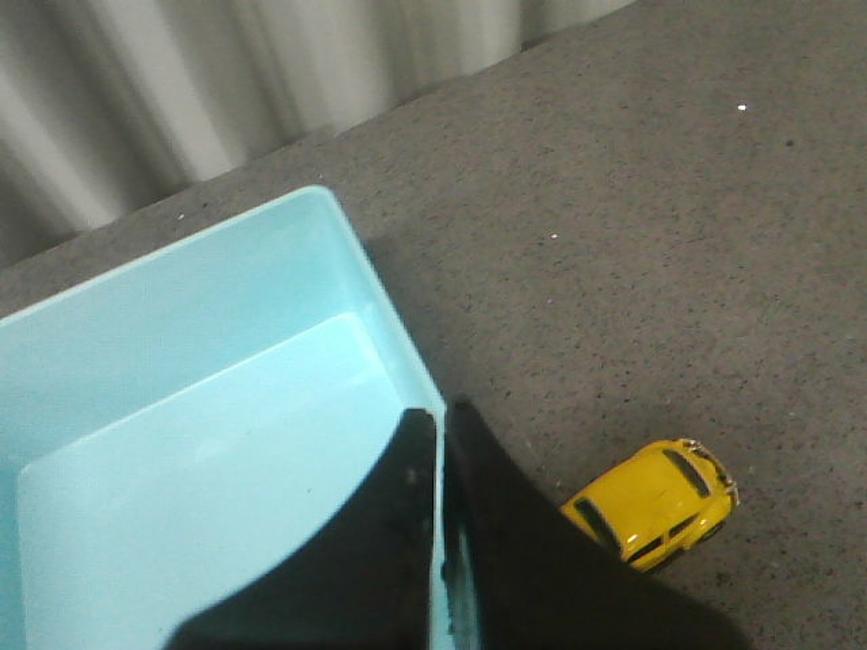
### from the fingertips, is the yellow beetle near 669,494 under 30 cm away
yes

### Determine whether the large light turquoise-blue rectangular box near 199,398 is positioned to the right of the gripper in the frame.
no

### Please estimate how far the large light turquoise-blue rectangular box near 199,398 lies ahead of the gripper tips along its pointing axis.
9.8 in

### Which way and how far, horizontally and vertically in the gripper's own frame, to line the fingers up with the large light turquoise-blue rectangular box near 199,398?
left by 5.2 in, down by 4.7 in

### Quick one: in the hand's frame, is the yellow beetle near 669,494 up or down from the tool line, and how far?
down by 4.5 in

